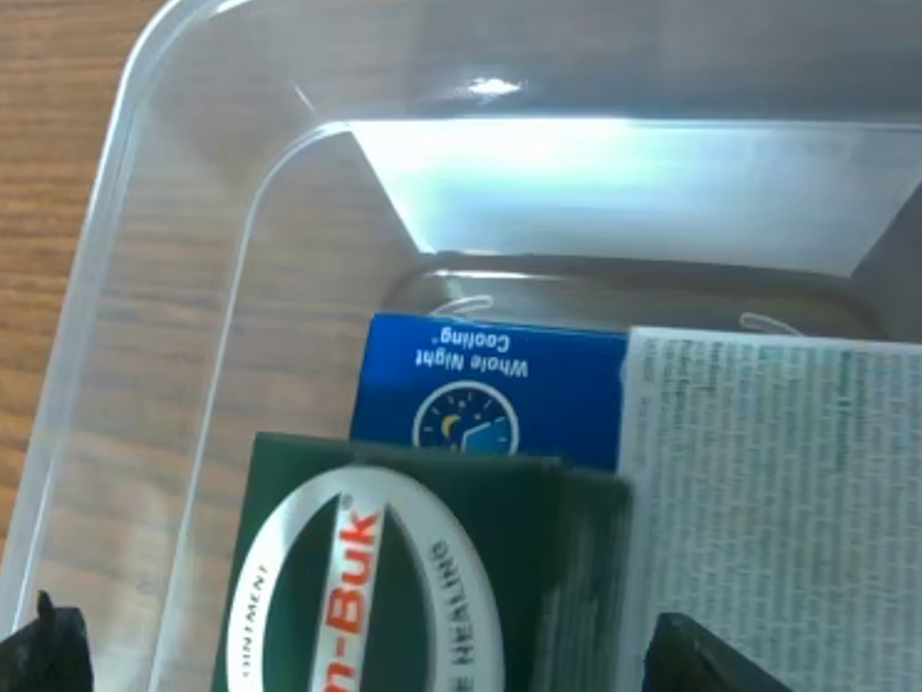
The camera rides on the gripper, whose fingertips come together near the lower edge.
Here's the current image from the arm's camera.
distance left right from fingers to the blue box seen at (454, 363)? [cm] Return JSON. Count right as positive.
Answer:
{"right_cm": 1.7}
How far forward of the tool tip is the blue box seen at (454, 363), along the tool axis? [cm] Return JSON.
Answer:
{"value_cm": 7.4}
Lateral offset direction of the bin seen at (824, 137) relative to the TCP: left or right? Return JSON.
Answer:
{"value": "right"}
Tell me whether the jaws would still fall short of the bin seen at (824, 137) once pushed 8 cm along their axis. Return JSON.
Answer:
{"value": false}
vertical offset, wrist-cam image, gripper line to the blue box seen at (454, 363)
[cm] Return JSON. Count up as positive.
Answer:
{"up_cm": 0.9}
